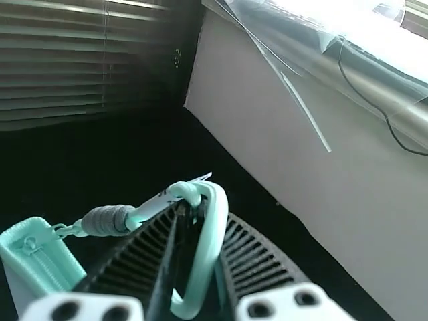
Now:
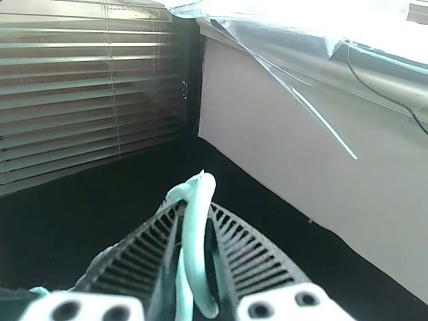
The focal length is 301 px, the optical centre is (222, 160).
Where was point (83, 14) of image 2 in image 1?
out of view
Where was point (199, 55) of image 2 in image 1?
[197, 25]
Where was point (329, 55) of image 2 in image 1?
[323, 49]
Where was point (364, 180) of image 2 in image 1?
[333, 173]
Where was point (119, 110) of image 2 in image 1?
[108, 67]
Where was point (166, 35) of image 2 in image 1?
out of view
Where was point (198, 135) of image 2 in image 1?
[184, 106]
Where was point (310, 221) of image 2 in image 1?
[277, 203]
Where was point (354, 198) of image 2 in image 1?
[321, 188]
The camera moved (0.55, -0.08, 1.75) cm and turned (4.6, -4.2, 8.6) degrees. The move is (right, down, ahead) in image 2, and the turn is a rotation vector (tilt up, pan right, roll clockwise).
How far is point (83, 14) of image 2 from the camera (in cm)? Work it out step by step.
Match in image 1: out of view, so can't triangulate
Estimated depth ≈ 52.7 cm
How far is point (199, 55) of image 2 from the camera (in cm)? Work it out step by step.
Match in image 1: (197, 25)
Lens distortion: small
Corrected for the turn = (197, 25) rotated by (-4.6, 4.2, -8.6) degrees = (202, 57)
Parallax in x = 202 - 199 = 3 px, too small to triangulate
Estimated depth ≈ 70.7 cm
